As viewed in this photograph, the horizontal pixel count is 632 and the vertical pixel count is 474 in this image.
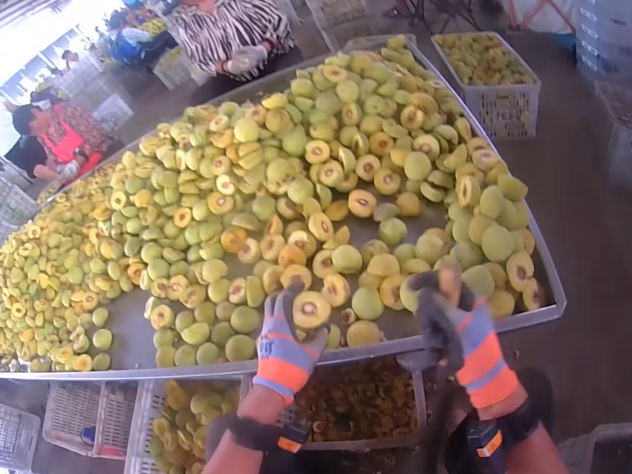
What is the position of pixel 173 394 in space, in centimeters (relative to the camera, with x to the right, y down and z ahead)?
(-39.5, 44.6, 83.6)

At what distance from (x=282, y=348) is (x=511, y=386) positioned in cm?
28.3

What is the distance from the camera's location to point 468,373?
32.0cm

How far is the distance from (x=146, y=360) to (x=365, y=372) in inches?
22.92

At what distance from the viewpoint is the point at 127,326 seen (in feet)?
2.80

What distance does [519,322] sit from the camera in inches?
18.61

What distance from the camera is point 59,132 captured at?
5.689ft

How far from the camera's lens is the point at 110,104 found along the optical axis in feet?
10.63

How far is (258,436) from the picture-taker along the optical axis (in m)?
0.36

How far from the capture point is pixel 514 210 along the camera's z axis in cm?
54.9

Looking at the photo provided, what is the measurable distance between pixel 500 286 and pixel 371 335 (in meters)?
0.24

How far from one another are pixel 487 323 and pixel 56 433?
148.6 cm

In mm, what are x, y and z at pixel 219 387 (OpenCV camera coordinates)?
(-262, 422, 866)

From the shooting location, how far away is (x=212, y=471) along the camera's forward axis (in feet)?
1.07

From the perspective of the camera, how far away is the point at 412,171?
71.8 centimetres

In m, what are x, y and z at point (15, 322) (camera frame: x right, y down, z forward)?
(-1.194, 0.304, 0.948)
